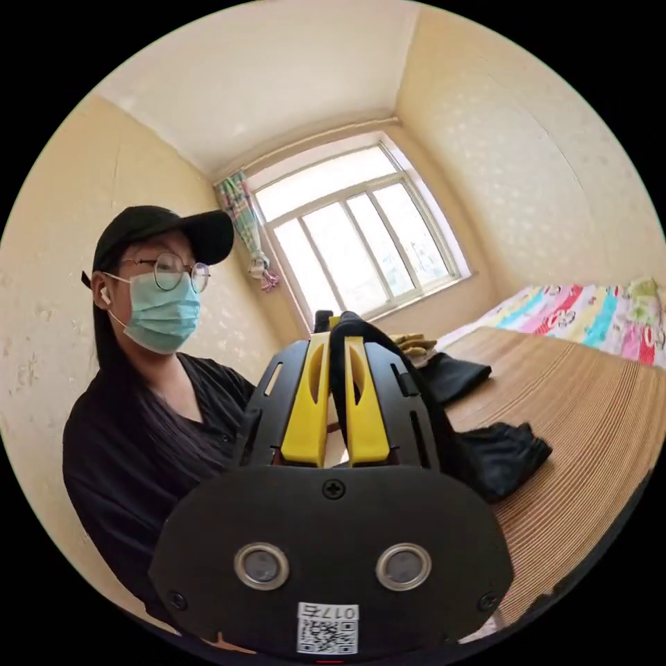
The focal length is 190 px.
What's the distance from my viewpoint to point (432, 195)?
1698 millimeters

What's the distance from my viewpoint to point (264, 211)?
1995 millimeters

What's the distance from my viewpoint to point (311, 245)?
2032 millimeters

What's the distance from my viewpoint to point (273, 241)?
2016 millimeters

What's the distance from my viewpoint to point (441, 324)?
1847 millimeters

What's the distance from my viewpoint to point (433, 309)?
1839 millimeters

